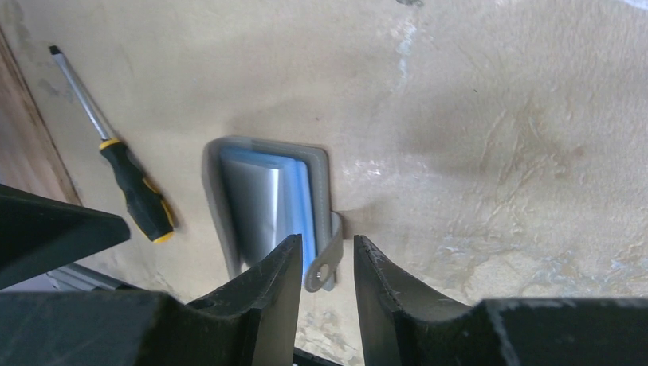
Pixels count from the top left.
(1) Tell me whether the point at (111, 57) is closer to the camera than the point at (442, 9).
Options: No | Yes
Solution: No
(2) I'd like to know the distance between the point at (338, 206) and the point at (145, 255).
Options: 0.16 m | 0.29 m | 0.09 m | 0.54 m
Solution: 0.29 m
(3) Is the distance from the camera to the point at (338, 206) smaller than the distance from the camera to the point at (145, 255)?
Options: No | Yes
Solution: Yes
